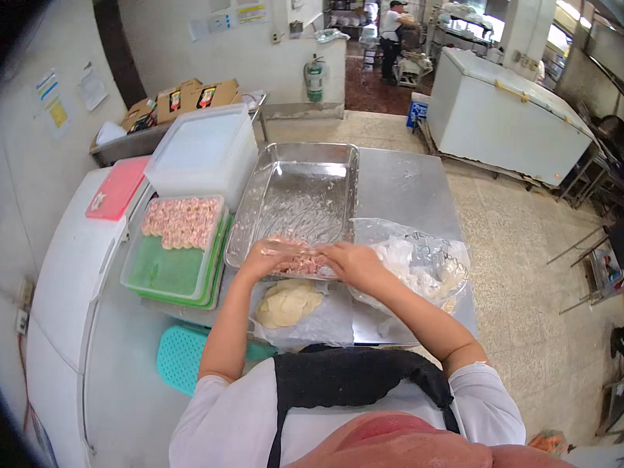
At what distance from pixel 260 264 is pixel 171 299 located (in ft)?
1.026

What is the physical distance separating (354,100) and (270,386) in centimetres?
332.0

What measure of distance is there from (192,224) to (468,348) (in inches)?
27.29

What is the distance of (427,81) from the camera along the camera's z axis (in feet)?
9.759

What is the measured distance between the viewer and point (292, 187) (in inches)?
31.24

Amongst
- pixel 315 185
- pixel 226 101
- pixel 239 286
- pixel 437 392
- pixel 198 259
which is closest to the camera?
pixel 437 392

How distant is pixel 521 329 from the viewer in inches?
45.73

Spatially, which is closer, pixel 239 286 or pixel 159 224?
pixel 239 286

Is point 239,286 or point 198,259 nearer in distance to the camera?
point 239,286

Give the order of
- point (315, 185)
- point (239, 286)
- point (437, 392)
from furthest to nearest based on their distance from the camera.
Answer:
point (315, 185), point (239, 286), point (437, 392)

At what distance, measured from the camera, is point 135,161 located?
995 millimetres

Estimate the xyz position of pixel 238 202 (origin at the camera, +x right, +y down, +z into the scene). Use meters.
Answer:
(-0.219, -0.092, 0.688)

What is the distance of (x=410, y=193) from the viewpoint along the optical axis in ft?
2.440

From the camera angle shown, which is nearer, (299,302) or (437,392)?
(437,392)

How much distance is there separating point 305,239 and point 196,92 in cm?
89.0

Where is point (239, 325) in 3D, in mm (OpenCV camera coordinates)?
(-133, 164, 398)

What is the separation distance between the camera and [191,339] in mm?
768

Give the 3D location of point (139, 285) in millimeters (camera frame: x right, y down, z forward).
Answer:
(-502, 144, 548)

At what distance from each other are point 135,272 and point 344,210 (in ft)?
2.191

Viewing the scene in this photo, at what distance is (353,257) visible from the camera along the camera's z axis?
395 mm

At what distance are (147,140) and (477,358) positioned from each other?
139.3 cm

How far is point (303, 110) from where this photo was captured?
7.399 feet

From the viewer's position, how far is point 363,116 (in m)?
2.418
